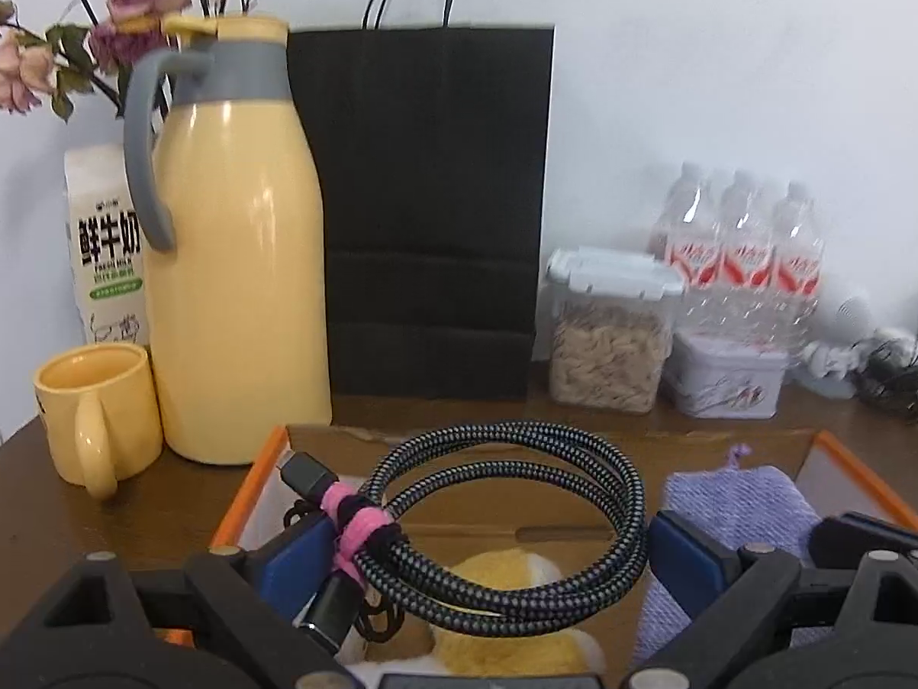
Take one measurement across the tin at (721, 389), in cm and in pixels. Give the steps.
Real span ≈ 7.4 cm
Edges: (715, 419), (733, 341)
Apparent span = √((733 - 715)² + (419 - 341)²) = 80 px
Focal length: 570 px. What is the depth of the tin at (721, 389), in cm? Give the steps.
Distance from the camera = focal length × real span / apparent span = 570 × 7.4 / 80 = 52.7 cm
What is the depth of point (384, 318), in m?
0.495
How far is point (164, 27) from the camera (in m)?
0.261
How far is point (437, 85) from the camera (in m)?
0.425
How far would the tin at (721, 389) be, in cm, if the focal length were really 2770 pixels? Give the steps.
Distance from the camera = focal length × real span / apparent span = 2770 × 7.4 / 80 = 256.2 cm
